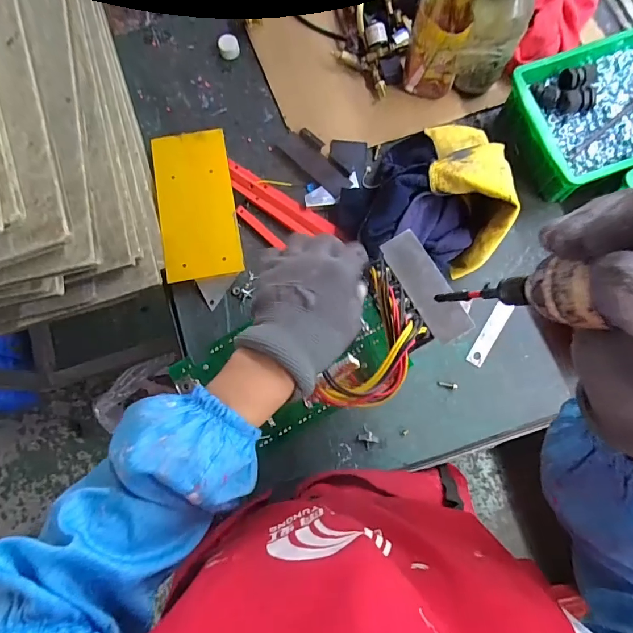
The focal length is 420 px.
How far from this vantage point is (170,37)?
2.170ft

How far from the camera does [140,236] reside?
54.1cm

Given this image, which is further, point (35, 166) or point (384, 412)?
point (384, 412)

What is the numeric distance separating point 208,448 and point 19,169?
27.6cm

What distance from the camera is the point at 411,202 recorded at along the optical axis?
508 millimetres

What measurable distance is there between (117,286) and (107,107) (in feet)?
0.840

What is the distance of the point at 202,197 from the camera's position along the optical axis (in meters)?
0.574

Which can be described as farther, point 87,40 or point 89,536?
point 87,40

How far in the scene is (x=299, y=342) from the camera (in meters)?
0.287

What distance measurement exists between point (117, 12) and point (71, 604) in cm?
185.4

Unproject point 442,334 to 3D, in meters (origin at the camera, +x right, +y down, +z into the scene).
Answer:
(0.128, 0.019, 0.427)

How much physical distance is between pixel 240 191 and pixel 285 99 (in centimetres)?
17.0

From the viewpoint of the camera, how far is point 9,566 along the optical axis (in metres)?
0.229

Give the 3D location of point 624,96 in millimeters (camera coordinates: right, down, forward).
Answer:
(411, -293, 559)

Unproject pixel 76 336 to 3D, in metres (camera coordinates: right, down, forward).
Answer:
(-0.734, 0.062, 1.283)

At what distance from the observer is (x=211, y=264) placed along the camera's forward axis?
1.838 ft

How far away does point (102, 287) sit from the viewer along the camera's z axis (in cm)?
53.2

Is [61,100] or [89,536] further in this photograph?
[61,100]

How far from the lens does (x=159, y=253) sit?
0.558 m

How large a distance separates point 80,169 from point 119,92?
1.098ft

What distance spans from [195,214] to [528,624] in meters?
0.536

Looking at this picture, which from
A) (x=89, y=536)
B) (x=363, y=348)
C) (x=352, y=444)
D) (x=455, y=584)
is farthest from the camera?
(x=352, y=444)

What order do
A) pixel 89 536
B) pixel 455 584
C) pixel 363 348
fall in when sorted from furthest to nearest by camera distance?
pixel 363 348
pixel 89 536
pixel 455 584
